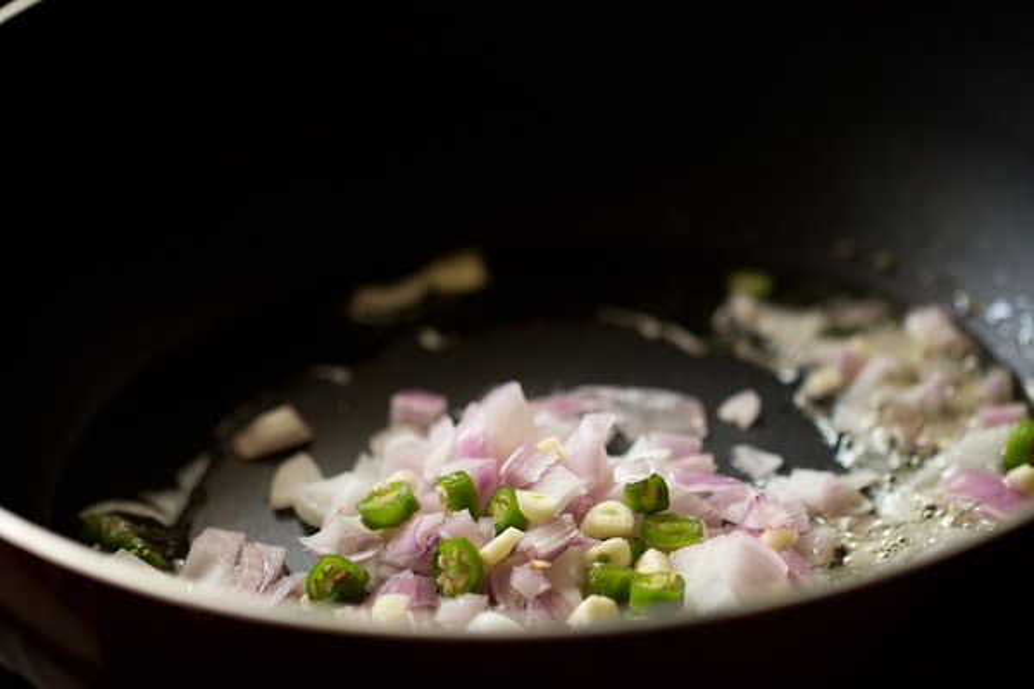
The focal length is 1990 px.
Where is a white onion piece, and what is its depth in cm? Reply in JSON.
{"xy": [728, 571], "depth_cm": 28.4}
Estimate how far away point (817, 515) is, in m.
0.314
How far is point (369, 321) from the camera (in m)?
0.367
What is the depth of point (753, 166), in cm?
38.4
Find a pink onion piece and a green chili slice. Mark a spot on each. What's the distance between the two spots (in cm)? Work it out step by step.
Pink onion piece: pixel (984, 491), depth ≈ 31.4 cm
Green chili slice: pixel (121, 538), depth ≈ 31.2 cm
Offset in the image plane ≈ 13.6 cm
Depth offset = 31.4 - 31.2 = 0.2 cm
Straight-line distance = √(offset in the image plane² + depth offset²) = √(13.6² + 0.2²) = 13.6 cm
